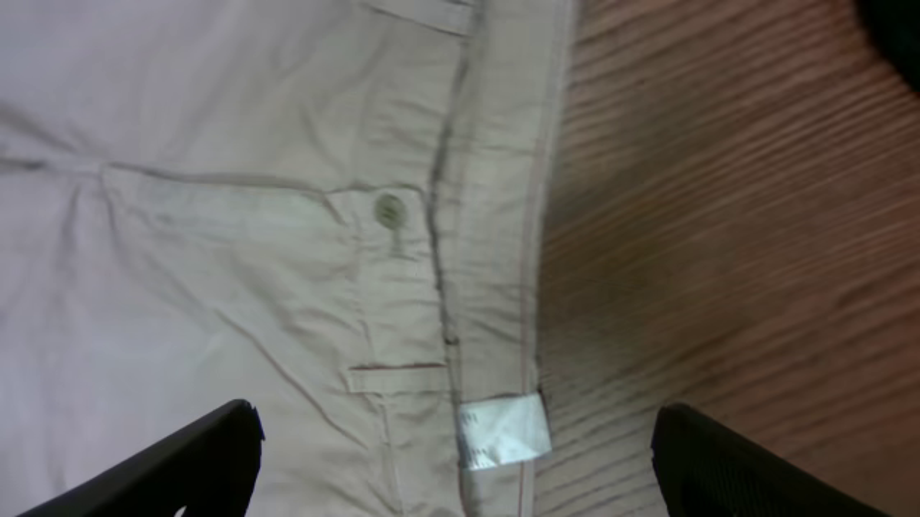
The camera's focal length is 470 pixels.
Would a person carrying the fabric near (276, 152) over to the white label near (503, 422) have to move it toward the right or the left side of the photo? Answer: right
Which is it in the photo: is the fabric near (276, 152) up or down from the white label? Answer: up
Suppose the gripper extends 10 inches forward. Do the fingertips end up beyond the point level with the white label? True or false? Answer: true
